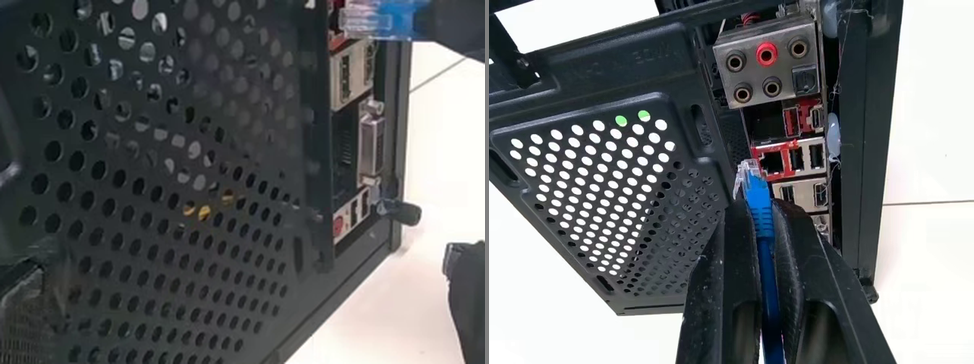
From the camera's viewpoint, is the plug near (376, 15) closer in than point (111, 60)?
1. No
2. Yes
1

I'd like the distance from the camera to point (147, 290).
1. 1.4 inches
2. 6.6 inches
3. 4.0 inches
4. 2.4 inches
2

So how far away from us is point (257, 28) in this picture?
1. 6.9 inches
2. 1.4 inches
3. 3.2 inches
4. 15.1 inches
1

Estimate depth: point (181, 303).
1. 7.1 inches
2. 4.4 inches
1

For this image, determine the depth of point (38, 135).
1. 2.5 inches
2. 5.1 inches
2

Which is nearer in depth, point (307, 81) or point (380, 73)?
1. point (380, 73)
2. point (307, 81)
2

